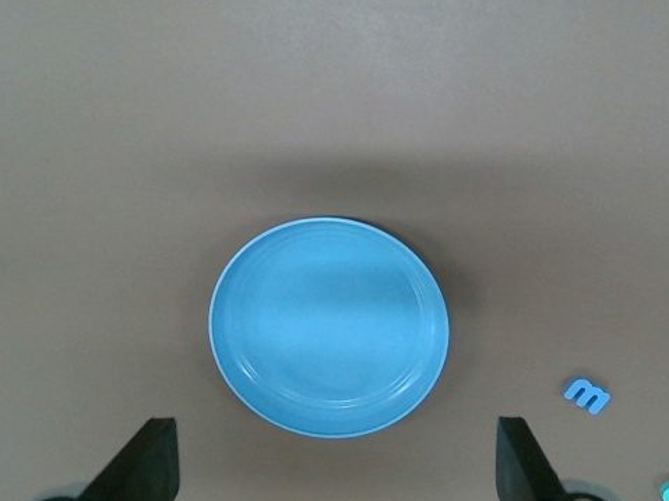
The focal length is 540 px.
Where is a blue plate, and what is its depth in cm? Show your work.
Position in the image: (330, 324)
Opposite edges: (210, 327), (447, 327)
Apparent size = 447 - 210 = 237 px
True size ~ 19.6 cm
Depth = focal length * true size / apparent size = 540 * 19.6 / 237 = 44.7 cm
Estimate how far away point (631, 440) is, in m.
0.489
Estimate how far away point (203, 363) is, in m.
0.483
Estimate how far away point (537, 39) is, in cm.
40.7
